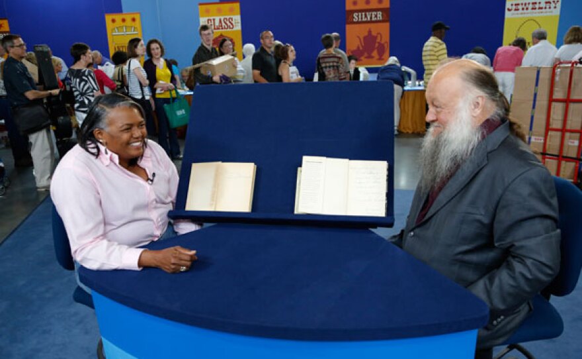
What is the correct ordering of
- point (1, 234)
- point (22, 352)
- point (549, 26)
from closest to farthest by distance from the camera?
point (22, 352), point (1, 234), point (549, 26)

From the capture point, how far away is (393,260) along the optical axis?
1.51m

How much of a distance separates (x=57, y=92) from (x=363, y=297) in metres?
4.86

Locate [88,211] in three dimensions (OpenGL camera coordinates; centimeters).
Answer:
(-73, -12, -165)

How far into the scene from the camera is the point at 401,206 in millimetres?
4270

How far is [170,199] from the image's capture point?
2.07m

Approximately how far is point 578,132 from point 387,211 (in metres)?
3.52

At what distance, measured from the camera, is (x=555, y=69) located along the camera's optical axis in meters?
4.33

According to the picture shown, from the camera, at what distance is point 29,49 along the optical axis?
33.3 feet

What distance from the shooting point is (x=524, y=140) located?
1586mm

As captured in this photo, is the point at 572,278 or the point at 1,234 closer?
the point at 572,278

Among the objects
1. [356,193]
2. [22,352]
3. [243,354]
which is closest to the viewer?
[243,354]

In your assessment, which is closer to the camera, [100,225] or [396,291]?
[396,291]

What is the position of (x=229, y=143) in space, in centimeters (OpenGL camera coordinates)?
(-28, 17, -211)

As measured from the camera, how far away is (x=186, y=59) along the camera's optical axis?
10344 millimetres

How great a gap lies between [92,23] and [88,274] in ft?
33.2

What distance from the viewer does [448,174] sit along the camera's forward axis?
166cm

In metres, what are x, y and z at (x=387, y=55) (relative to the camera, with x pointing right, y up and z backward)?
(2.01, 2.57, -9.55)

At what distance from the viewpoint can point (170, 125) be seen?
5.82 metres

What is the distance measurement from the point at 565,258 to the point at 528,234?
344 mm

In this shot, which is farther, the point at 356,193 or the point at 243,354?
the point at 356,193

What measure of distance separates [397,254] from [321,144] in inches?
25.4

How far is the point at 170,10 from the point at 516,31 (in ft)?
23.5
